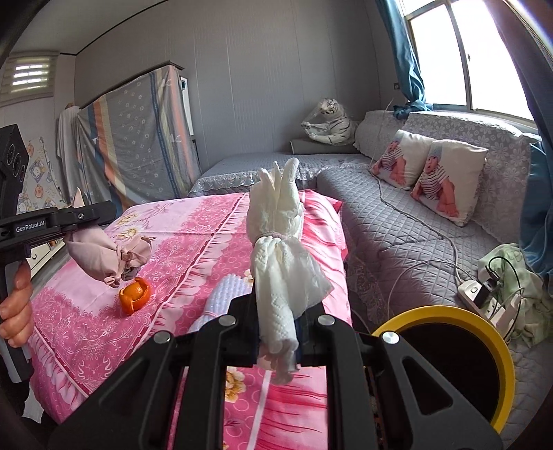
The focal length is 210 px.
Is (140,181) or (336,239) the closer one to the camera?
(336,239)

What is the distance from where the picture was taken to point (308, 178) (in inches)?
58.61

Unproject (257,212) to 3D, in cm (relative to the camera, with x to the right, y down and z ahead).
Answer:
(-1.3, -0.8, 14.3)

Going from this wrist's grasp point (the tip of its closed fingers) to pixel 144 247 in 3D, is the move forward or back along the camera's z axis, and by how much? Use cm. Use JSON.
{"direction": "forward", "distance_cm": 4.1}

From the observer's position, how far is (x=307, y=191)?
0.689 metres

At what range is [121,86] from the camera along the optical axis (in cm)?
145.3

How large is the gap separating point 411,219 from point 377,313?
39.4 cm

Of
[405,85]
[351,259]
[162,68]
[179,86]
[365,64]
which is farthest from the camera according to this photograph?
[365,64]

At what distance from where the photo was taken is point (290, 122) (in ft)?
7.273

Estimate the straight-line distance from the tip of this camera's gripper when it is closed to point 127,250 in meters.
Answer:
0.138

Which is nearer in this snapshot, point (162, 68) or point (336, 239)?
point (336, 239)

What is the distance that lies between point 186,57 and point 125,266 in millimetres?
2773

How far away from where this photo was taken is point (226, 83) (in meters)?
1.984

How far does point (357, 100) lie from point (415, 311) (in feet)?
8.366

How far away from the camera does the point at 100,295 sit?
29.1 centimetres

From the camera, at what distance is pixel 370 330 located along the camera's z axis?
1.886 ft

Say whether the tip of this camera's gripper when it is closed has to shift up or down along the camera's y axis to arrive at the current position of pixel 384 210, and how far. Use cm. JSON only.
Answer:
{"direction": "up", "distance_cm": 9.6}

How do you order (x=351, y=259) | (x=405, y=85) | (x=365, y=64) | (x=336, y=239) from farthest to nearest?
(x=365, y=64) → (x=405, y=85) → (x=351, y=259) → (x=336, y=239)

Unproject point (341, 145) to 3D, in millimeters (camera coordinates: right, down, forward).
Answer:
(682, -835, 2044)

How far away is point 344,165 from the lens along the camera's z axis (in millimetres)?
1478

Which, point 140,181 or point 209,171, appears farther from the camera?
point 140,181

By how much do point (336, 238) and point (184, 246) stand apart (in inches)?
13.32

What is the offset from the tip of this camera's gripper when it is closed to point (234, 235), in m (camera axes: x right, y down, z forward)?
(-0.088, -0.016, 0.306)

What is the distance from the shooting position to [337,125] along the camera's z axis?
1.997 metres

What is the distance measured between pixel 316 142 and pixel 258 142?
68.2cm

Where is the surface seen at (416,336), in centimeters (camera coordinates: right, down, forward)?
(21.1, 16.8, 23.5)

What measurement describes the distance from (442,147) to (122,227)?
4.562 feet
